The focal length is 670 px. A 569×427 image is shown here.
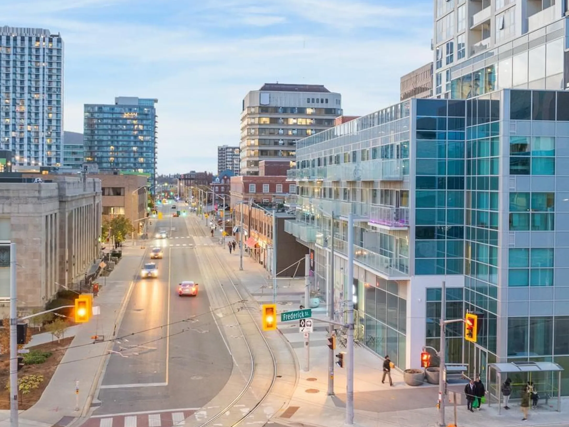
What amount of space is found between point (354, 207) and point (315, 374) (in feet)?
48.9

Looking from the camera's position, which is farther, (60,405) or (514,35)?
(514,35)

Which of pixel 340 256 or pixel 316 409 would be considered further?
pixel 340 256

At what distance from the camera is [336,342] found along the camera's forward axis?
4367 centimetres

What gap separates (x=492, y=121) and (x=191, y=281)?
141 ft

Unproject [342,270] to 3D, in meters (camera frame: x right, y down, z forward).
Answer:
(4.43, 4.36, 51.13)

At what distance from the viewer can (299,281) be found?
72559 mm

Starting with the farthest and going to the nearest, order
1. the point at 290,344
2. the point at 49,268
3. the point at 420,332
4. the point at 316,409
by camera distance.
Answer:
the point at 49,268 → the point at 290,344 → the point at 420,332 → the point at 316,409

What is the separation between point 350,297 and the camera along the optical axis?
29.4 m

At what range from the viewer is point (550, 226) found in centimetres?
3279

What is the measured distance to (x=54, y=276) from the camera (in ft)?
184

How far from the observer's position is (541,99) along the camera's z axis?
3251cm

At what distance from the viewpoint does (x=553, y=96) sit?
32.5 m

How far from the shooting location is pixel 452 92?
164 ft

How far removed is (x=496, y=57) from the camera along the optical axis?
1786 inches

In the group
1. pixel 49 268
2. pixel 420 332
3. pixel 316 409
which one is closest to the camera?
pixel 316 409

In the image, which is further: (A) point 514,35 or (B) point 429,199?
(A) point 514,35

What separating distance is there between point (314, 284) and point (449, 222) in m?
27.7

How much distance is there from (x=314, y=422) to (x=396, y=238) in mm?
13556

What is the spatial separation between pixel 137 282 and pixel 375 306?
127ft

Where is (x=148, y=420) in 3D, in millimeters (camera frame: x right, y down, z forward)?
(-5890, 8962, 28968)

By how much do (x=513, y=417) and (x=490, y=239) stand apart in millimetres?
8846

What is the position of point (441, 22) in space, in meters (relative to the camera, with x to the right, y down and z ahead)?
(16.16, -19.55, 68.44)
